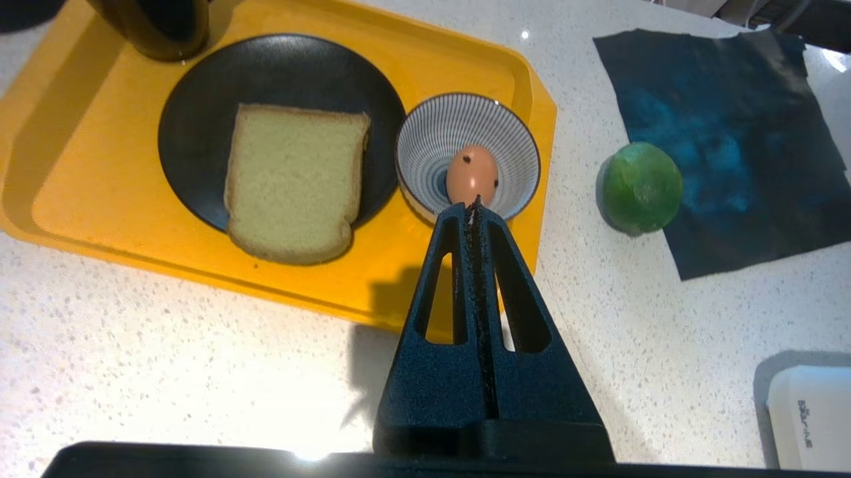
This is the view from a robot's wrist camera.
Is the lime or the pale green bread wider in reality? the pale green bread
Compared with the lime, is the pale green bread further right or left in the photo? left
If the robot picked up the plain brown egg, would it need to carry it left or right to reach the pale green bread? left
